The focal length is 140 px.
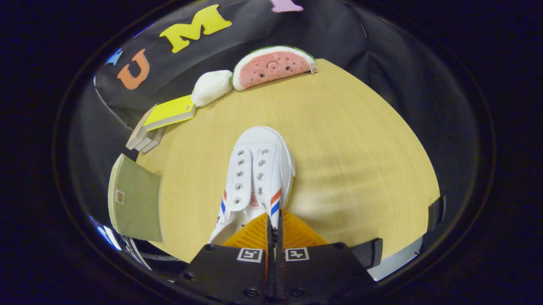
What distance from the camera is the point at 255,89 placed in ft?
1.357

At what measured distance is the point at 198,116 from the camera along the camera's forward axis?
17.97 inches

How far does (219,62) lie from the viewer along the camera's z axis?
49.0cm

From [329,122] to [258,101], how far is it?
0.220 meters

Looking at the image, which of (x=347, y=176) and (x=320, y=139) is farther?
(x=320, y=139)

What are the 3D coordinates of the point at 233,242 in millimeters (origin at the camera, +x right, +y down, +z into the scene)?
(-31, 74, 77)

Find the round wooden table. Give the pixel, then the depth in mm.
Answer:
[360, 161], 178 mm

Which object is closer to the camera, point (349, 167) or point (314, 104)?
point (349, 167)

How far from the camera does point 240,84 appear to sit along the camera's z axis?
0.390 m

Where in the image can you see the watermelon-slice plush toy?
[273, 67]

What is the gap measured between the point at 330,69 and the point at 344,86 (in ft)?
0.520

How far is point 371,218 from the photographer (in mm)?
128

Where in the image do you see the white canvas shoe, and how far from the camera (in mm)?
[259,169], 147 mm

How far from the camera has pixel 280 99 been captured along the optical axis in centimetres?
32.9

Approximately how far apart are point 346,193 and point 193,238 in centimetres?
30.5

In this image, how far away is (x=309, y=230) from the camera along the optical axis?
0.317 ft

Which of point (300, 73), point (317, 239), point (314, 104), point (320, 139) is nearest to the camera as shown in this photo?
point (317, 239)

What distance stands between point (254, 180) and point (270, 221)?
53 millimetres

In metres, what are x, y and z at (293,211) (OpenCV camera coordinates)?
(0.025, 0.089, 0.175)

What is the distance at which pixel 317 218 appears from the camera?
0.518ft
